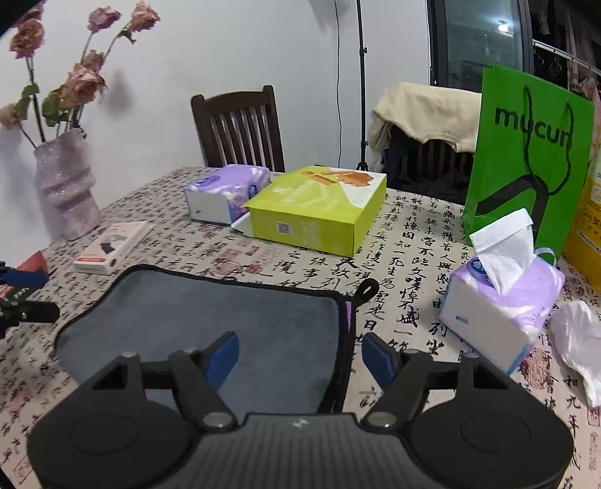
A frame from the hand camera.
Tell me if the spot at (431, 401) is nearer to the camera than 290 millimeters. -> Yes
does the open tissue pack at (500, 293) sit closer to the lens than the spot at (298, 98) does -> Yes
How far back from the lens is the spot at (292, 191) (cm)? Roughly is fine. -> From the viewpoint of this photo, the spot at (292, 191) is 40 centimeters away.
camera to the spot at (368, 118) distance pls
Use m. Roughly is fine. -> The spot at (368, 118) appears at a camera distance of 1.43 meters.
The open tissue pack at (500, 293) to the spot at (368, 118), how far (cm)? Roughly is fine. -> Going straight from the open tissue pack at (500, 293) to the spot at (368, 118) covers 155 centimeters.
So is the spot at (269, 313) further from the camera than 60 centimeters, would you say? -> No
